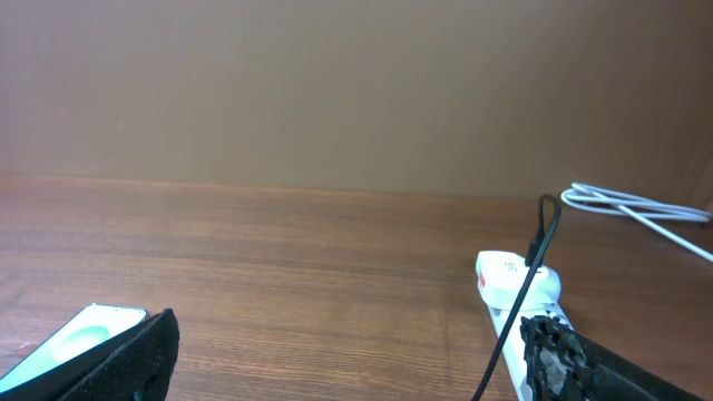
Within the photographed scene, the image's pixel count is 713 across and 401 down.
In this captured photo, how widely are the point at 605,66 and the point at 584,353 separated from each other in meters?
0.613

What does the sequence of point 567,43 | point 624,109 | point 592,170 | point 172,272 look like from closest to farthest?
point 172,272, point 567,43, point 624,109, point 592,170

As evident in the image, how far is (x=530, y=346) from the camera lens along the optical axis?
9.3 centimetres

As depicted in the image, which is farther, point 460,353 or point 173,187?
point 173,187

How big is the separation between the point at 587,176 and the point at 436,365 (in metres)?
0.482

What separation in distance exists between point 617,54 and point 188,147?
70.1cm

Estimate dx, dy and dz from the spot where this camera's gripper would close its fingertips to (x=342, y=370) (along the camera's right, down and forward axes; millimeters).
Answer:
(-9, 109, 209)

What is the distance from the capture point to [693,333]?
355 millimetres

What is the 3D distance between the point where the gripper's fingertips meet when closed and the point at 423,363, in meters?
0.249

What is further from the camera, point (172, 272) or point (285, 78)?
point (285, 78)

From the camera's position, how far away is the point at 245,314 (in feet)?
1.181

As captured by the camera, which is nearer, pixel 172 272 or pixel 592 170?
pixel 172 272

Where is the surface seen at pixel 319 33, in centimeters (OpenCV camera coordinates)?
(-5.1, -25.0, 54.4)

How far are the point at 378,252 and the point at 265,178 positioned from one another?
0.286 metres

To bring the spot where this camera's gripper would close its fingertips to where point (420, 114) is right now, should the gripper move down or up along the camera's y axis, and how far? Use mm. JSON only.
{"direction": "up", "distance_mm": 173}

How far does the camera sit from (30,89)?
0.618 metres

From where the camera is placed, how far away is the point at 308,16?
535mm

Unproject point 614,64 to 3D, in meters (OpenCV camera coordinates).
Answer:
(0.389, -0.202, 0.533)

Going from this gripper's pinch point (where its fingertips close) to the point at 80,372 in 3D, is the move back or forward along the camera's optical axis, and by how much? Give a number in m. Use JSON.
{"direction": "back", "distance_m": 0.032}

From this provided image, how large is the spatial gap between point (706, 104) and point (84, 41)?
3.213 ft

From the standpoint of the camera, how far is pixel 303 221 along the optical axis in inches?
21.31

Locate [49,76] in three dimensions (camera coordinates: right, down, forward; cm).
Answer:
(-51.3, -20.8, 60.5)

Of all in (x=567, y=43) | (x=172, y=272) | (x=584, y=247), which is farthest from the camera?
(x=567, y=43)

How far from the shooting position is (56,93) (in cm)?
61.6

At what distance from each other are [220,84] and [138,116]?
164mm

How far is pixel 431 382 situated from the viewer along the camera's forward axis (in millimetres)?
294

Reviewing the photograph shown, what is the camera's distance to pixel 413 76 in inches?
22.06
